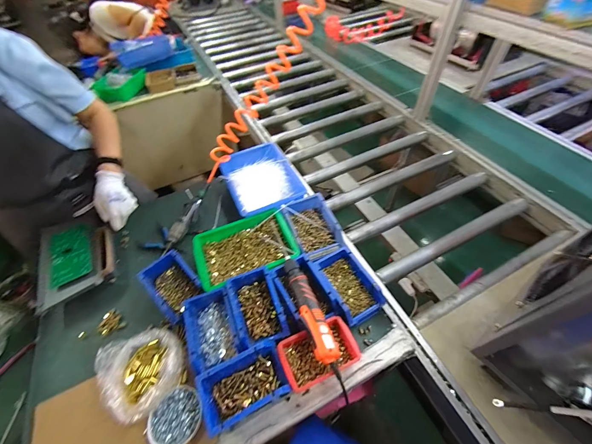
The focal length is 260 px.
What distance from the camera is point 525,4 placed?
730 millimetres

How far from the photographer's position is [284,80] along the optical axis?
1580mm

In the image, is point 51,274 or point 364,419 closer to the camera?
point 51,274

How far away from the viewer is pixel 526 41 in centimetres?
73.7

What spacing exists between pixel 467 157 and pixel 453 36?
0.422 metres

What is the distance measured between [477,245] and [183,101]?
6.241 ft

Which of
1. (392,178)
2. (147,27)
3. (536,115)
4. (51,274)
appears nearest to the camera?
(51,274)

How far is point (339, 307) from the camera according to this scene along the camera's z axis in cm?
58.4

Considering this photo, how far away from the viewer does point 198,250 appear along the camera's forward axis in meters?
0.685

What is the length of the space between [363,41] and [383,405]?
2.032 m

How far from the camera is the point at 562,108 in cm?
124.0

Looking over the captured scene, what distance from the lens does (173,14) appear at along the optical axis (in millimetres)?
2193

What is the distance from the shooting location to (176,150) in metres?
1.636

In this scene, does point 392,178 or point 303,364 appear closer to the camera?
point 303,364

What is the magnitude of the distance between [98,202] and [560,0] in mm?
1317

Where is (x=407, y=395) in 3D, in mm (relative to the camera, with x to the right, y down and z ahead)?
(476, 738, 1111)

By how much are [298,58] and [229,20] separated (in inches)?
38.45

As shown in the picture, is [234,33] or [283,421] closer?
[283,421]

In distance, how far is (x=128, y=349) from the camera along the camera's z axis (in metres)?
0.579

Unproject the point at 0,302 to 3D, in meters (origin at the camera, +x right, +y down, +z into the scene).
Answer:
(-0.826, 0.225, 0.732)

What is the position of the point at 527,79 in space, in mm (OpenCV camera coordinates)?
(1299, -801, 1461)

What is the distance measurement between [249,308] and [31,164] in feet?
2.308

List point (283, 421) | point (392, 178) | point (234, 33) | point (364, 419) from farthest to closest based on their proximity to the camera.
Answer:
1. point (234, 33)
2. point (364, 419)
3. point (392, 178)
4. point (283, 421)
